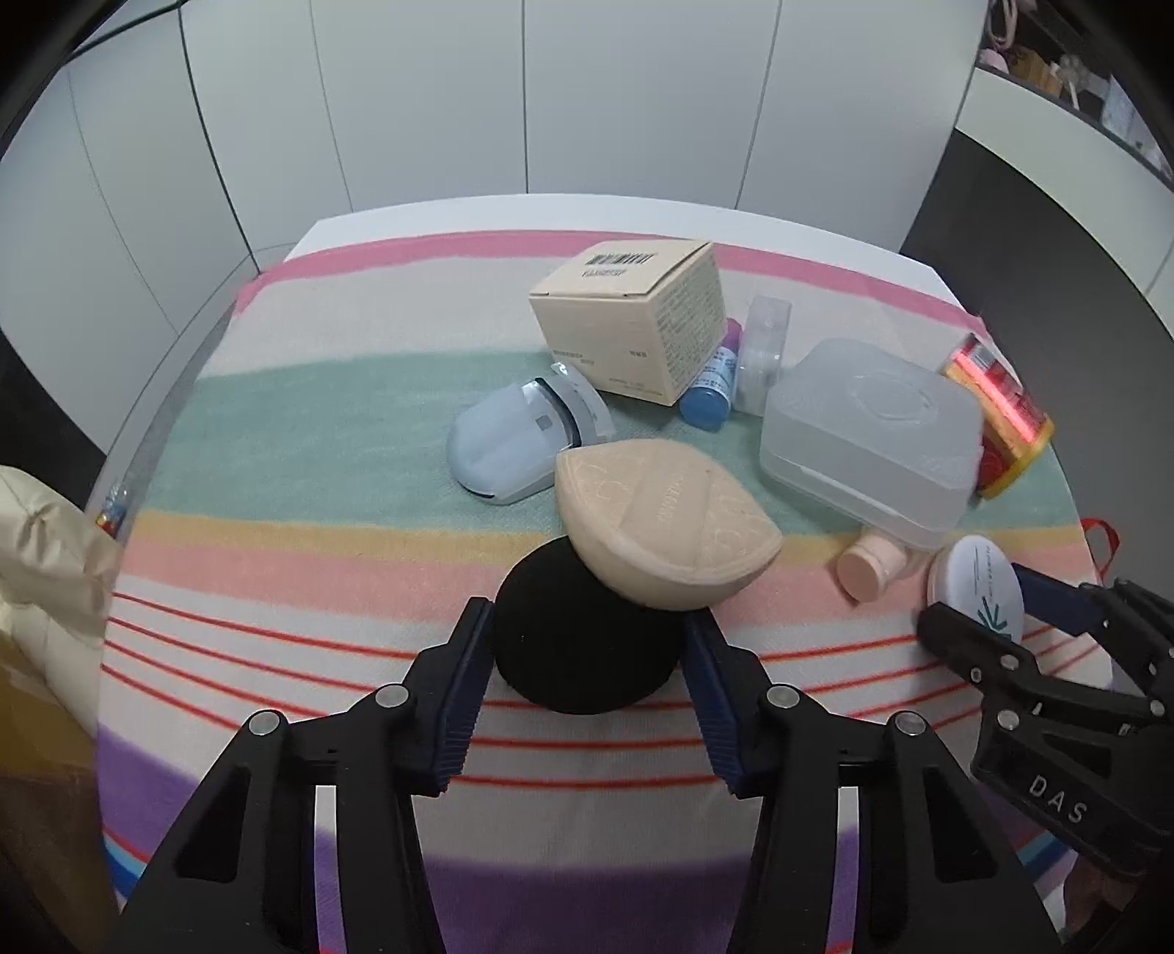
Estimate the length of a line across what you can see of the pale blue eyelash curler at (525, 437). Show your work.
True span ≈ 5.8 cm
Opposite edges: (454, 478), (599, 396)
Apparent span = √((599 − 454)² + (478 − 396)²) = 167 px
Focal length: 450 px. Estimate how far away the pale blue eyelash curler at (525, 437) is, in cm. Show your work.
Distance from the camera = focal length × true span ÷ apparent span = 450 × 5.8 ÷ 167 = 15.6 cm
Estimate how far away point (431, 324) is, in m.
0.195
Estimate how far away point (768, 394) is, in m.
0.143
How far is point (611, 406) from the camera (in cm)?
17.4
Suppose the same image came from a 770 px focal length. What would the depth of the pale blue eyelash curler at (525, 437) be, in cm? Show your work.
Distance from the camera = focal length × true span ÷ apparent span = 770 × 5.8 ÷ 167 = 26.7 cm
